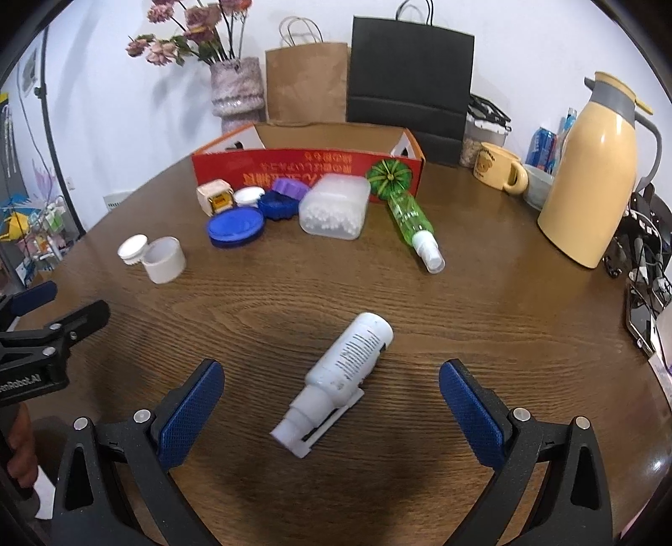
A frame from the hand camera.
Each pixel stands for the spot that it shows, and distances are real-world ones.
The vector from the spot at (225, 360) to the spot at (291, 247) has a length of 13.1 cm.
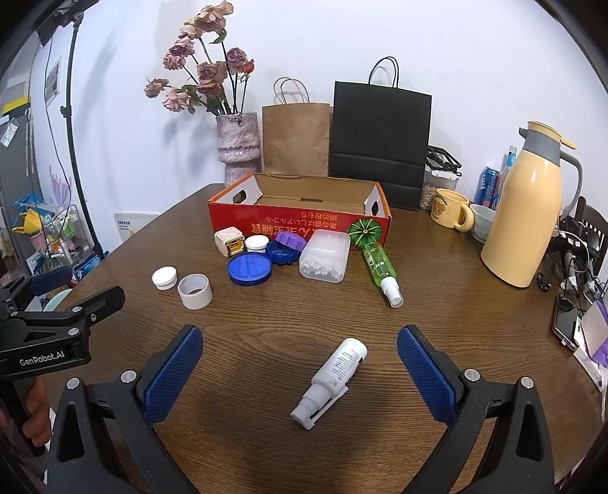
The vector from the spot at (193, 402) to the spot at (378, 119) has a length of 63.8 cm.
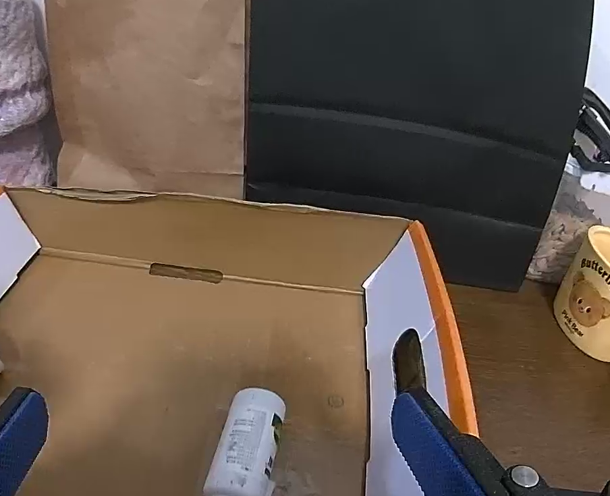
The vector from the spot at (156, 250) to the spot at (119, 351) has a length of 8.9 cm.
